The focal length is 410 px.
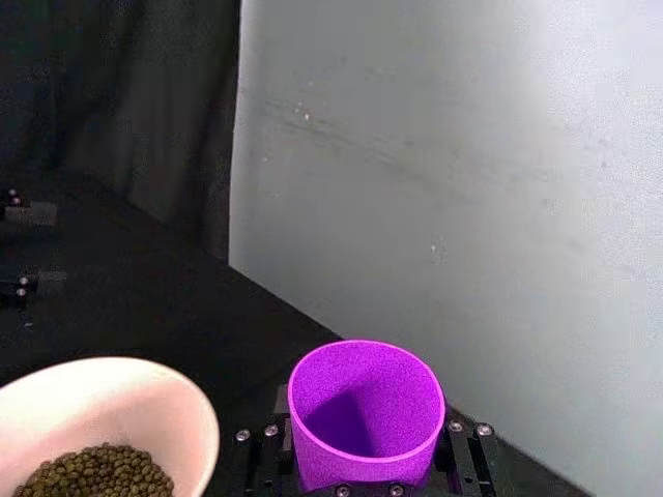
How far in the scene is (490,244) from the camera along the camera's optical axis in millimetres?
654

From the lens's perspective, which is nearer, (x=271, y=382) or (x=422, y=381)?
(x=422, y=381)

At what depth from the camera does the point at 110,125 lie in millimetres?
783

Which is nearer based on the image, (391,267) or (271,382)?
(271,382)

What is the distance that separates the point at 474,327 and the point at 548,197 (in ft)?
0.811

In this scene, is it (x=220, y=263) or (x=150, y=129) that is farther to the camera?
(x=150, y=129)

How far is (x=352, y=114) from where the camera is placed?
74.0 centimetres

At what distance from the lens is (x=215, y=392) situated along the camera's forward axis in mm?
370

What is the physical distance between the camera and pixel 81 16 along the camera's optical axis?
0.659m

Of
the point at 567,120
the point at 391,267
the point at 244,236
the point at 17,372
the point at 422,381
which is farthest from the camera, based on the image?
the point at 244,236

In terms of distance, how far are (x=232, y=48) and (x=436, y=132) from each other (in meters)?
0.412

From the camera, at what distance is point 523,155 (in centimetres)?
59.8

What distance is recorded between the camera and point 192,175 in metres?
0.852

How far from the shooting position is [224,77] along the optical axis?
30.57 inches

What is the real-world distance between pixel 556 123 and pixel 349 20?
38.7 centimetres

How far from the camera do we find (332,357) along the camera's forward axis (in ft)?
0.516

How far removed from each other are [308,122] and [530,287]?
499 mm

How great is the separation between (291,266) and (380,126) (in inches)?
14.36

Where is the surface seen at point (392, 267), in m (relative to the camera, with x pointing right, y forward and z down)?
(0.115, 0.764, 0.035)

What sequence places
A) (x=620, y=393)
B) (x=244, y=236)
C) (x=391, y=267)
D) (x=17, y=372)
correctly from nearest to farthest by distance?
(x=17, y=372) < (x=620, y=393) < (x=391, y=267) < (x=244, y=236)

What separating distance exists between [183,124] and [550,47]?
65.9 cm

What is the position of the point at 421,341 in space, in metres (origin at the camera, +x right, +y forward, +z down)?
(0.170, 0.765, 0.173)

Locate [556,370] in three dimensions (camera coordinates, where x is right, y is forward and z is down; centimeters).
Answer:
(35.8, 64.0, 19.2)
